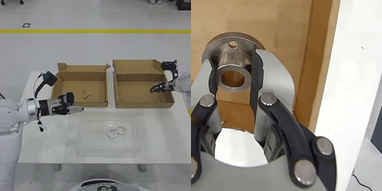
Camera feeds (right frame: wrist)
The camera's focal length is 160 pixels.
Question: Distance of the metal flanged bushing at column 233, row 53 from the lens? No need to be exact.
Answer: 11 centimeters

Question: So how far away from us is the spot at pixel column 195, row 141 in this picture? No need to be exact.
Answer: 6 centimeters

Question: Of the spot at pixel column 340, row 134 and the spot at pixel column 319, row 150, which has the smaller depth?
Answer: the spot at pixel column 319, row 150

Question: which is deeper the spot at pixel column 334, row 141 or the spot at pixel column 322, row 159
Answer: the spot at pixel column 334, row 141

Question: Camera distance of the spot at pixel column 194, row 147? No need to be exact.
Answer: 6 centimeters

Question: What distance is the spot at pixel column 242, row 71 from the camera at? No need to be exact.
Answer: 12 centimeters

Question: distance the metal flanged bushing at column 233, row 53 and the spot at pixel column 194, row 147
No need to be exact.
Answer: 7 centimeters

